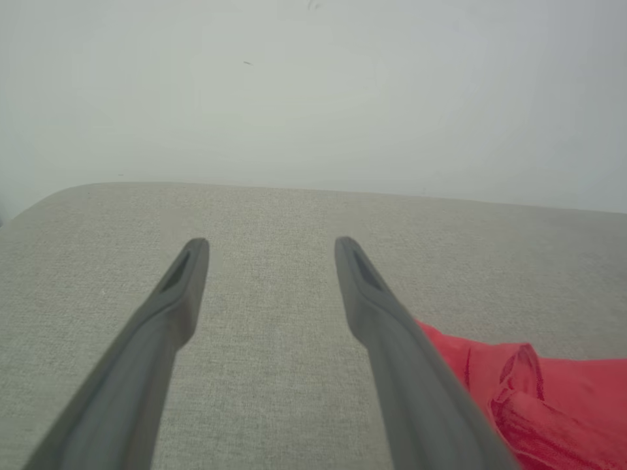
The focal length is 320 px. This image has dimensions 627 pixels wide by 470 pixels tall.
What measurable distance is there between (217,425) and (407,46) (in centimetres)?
59.4

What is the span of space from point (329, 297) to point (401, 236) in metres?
0.14

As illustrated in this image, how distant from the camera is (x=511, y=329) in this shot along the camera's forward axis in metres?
0.28

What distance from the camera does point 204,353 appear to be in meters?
0.23

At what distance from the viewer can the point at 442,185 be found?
0.68 m

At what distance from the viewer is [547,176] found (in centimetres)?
67.7

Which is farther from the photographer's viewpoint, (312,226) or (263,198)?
(263,198)

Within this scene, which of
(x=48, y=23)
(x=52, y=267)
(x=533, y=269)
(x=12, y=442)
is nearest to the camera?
(x=12, y=442)

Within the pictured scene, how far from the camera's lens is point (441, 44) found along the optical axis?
1.767ft

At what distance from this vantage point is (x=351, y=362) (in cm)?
23.9

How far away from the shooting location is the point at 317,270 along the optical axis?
12.52 inches

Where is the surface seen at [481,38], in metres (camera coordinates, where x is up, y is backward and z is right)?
(0.328, -0.537, 0.279)

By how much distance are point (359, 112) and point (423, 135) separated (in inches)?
5.19

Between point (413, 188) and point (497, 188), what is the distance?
0.17 meters

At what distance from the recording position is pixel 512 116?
2.000ft

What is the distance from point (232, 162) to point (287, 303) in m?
0.43

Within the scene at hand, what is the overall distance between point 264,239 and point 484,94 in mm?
497

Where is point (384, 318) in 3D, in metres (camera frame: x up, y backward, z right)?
(-0.019, -0.077, 0.016)

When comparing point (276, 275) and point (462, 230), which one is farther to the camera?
point (462, 230)

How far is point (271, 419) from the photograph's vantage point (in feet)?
0.66

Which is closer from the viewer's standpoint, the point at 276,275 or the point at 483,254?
the point at 276,275

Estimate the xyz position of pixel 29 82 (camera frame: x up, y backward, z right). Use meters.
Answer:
(0.289, -0.535, -0.536)

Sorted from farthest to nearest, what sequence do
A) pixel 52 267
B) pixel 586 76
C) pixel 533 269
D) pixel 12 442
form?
pixel 586 76, pixel 533 269, pixel 52 267, pixel 12 442
